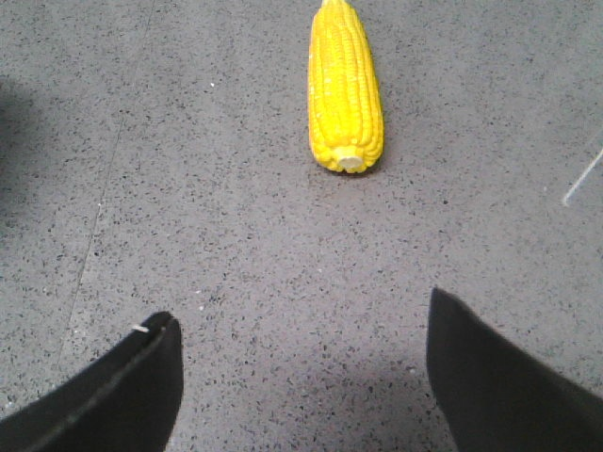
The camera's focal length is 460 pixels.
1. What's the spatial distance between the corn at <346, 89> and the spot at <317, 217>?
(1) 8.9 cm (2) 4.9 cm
(1)
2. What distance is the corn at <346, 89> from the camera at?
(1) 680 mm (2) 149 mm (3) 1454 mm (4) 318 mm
(4)
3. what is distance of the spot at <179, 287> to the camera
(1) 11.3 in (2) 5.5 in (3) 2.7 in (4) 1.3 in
(1)
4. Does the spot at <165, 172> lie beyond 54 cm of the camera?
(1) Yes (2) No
(2)
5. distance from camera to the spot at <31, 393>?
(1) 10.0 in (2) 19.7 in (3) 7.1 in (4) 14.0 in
(1)
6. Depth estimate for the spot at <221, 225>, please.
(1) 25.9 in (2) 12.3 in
(2)
